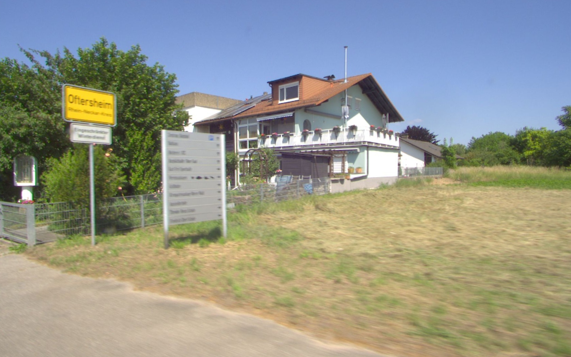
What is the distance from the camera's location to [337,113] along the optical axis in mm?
28342

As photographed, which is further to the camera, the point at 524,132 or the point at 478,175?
the point at 524,132

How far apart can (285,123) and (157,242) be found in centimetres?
2011

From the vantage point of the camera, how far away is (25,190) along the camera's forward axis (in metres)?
10.2

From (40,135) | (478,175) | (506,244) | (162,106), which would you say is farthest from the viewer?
(478,175)

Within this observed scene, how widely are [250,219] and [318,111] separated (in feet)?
57.8

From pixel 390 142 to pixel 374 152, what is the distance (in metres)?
3.03

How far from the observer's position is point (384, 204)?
1477 cm

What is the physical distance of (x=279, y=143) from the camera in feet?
85.3

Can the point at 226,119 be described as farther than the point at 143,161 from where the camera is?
Yes

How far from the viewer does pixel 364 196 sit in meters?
16.6

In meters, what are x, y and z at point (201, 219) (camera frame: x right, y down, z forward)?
(-1.75, 0.83, 6.91)

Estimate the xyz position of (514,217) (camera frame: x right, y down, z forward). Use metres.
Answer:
(7.21, 1.20, 10.71)

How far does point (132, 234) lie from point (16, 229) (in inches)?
97.7

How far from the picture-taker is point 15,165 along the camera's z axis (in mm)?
10173

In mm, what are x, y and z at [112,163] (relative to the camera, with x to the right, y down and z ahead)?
(-5061, -434, 9700)

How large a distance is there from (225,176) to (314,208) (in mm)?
5583

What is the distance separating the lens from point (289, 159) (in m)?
17.3

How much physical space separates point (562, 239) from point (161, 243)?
28.3ft

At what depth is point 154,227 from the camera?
9.30m

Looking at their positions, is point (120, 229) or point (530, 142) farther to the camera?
point (530, 142)

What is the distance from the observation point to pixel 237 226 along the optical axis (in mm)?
9776

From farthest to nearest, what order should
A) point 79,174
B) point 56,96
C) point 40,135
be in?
1. point 56,96
2. point 40,135
3. point 79,174
